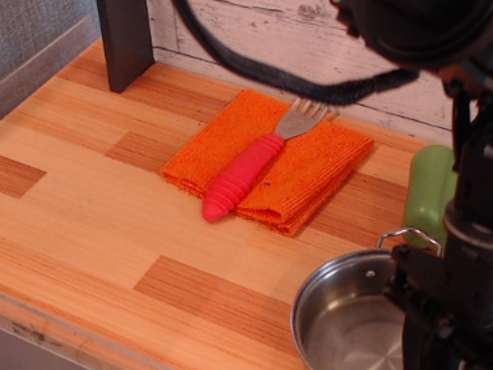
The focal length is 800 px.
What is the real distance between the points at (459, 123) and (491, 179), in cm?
2.5
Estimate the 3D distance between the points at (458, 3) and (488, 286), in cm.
14.0
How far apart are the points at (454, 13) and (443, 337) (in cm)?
18.8
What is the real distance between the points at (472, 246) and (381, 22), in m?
0.12
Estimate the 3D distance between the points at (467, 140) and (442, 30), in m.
0.10
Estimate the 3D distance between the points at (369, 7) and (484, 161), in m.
0.10
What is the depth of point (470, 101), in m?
0.30
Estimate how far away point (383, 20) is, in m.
0.21
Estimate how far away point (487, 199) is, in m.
0.30
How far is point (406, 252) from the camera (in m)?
0.37
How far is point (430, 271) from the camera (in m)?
0.35
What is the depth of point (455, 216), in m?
0.31
